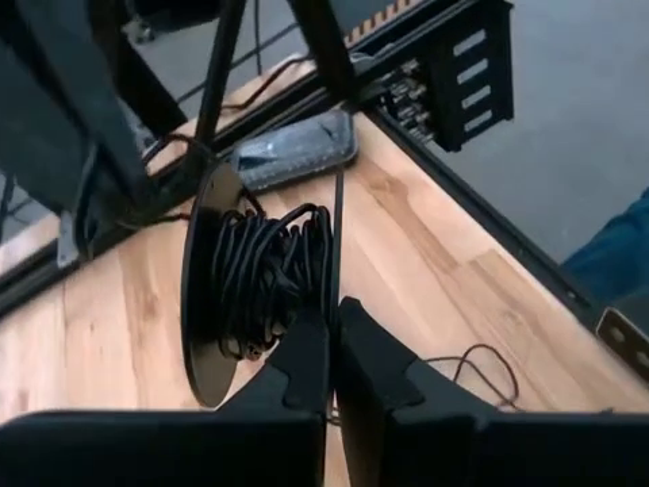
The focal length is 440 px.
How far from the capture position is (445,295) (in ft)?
1.211

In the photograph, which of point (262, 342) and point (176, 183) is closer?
point (262, 342)

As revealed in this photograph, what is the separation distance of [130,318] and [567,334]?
427mm

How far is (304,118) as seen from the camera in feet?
1.871

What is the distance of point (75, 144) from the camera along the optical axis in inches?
3.43

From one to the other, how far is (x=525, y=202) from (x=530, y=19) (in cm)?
89.3

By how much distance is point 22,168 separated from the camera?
0.093m

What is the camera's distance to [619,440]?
0.119ft

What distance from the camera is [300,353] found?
0.075 m

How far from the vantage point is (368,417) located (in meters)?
0.074

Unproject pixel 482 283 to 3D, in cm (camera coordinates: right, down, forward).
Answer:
(12.7, 3.2, 36.5)

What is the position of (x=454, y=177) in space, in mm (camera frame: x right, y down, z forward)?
(126, -64, 438)

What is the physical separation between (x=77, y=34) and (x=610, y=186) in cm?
136.0

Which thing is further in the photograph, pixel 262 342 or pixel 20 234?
pixel 20 234

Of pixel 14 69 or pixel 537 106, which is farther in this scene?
pixel 537 106

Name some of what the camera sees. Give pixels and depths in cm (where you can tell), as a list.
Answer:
- cord [267,276]
- round dark disc [204,292]: 11.6 cm

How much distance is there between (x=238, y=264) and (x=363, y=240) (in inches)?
12.70

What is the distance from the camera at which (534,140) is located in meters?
1.362
